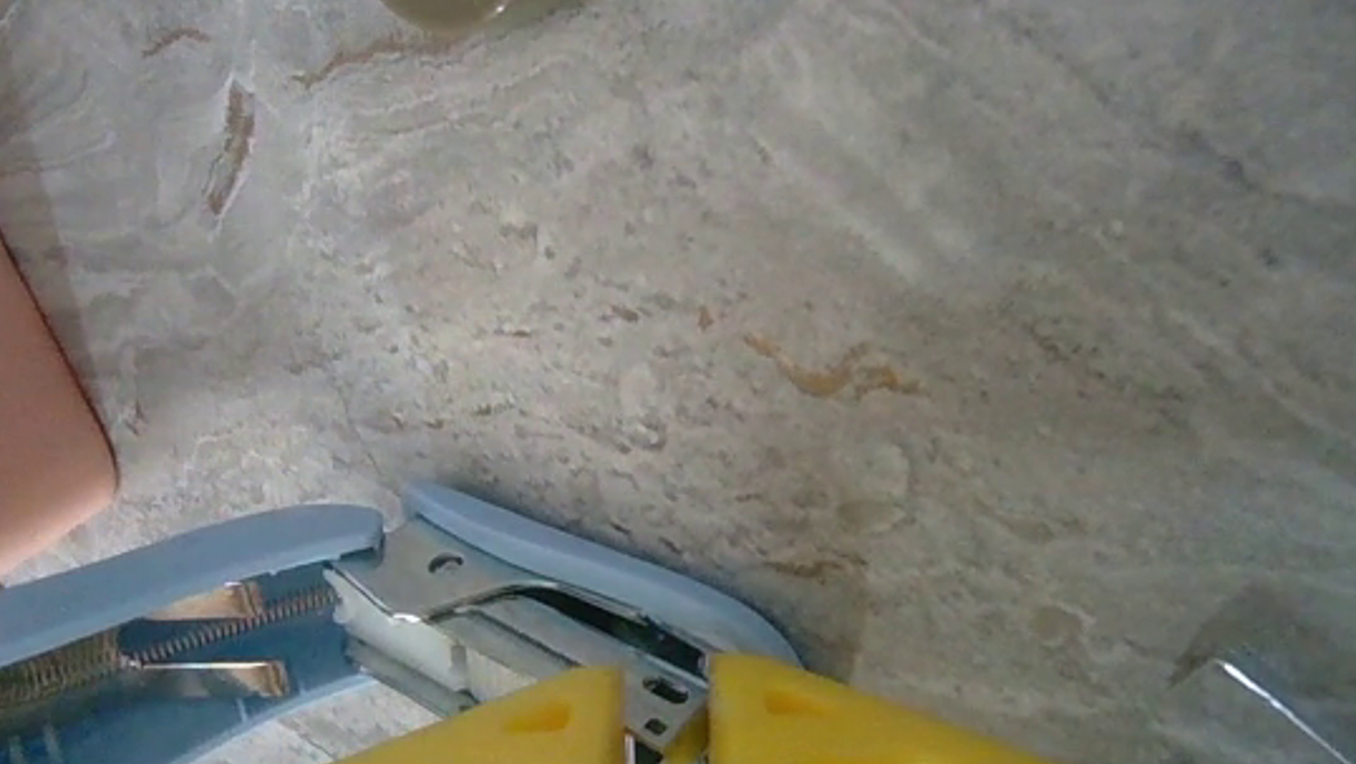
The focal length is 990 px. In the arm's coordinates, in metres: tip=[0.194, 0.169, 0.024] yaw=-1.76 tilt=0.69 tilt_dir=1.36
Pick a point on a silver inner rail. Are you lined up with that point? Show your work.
Silver inner rail: pixel (510, 616)
Spot straight below the gripper: (669, 706)
Offset right in the image ≈ -0.023 m
Offset up in the image ≈ -0.002 m
Image right, in the arm's axes = (cos(yaw), sin(yaw)) = (cos(-1.76), sin(-1.76)) = (-0.188, -0.982)
Image up, in the arm's axes = (-sin(yaw), cos(yaw)) = (0.982, -0.188)
Move = offset right × image right + offset up × image up = -0.023 × (-0.188, -0.982) + (-0.002) × (0.982, -0.188) = (0.002, 0.023) m
New position = tip + move = (0.194, 0.169) + (0.002, 0.023) = (0.196, 0.192) m
Distance to move = √(0.002² + 0.023²) = 0.023 m
Lined up (within 0.02 m)? 0.023 ≥ 0.02, so no
